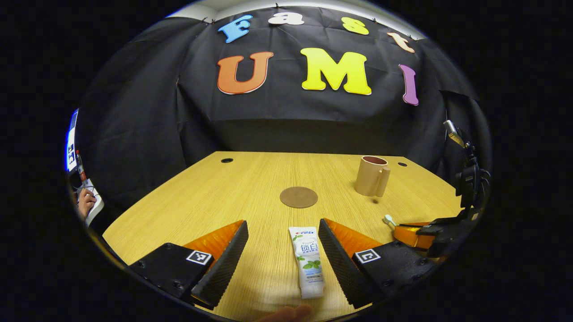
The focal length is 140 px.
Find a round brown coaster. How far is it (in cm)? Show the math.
Location: (298, 197)
Endpoints: (280, 197), (318, 197)
Size in pixels = 318 - 280 = 38 px
True size ≈ 8.8 cm
Distance from the camera = focal length × true size / size in pixels = 140 × 8.8 / 38 = 32.4 cm
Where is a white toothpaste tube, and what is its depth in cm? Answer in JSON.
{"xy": [307, 261], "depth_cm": 14.9}
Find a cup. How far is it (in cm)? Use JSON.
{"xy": [372, 175], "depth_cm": 29.0}
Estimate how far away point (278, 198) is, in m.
0.32
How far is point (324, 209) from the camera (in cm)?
27.7
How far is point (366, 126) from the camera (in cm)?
58.3
